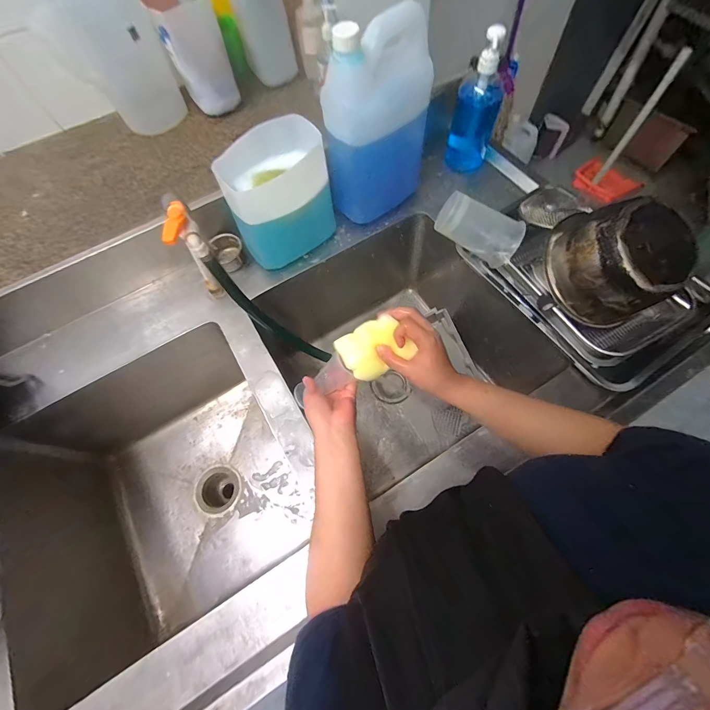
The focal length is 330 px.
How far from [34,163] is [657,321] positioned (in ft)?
4.78

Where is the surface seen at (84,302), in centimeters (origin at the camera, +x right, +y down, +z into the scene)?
(-56.0, -10.9, 68.8)

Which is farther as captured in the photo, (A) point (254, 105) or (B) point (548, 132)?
(B) point (548, 132)

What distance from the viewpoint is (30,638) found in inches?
23.19

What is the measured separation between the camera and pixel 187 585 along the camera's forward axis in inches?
29.11

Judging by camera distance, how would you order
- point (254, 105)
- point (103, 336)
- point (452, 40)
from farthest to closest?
point (452, 40) → point (254, 105) → point (103, 336)

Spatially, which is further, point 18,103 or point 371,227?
point 18,103

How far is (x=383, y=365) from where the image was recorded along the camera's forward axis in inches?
17.74

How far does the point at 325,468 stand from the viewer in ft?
1.32

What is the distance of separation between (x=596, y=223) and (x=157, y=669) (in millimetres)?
870

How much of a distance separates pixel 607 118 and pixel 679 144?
0.40m

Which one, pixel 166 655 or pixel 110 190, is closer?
pixel 166 655

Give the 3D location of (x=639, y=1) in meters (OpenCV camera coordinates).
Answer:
(1.206, -1.498, 1.407)

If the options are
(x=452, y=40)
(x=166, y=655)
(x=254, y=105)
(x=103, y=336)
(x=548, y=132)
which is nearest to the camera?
(x=166, y=655)

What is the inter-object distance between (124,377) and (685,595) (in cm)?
100.2

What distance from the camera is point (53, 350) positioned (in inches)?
25.86

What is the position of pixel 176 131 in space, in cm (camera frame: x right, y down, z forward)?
(-48.0, -60.4, 89.7)

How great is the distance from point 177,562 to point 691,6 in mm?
2488

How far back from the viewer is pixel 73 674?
60.1 centimetres

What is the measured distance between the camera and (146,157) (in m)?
0.86

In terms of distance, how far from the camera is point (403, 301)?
101.5 centimetres

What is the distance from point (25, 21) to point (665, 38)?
7.219ft

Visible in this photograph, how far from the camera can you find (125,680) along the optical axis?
0.44m
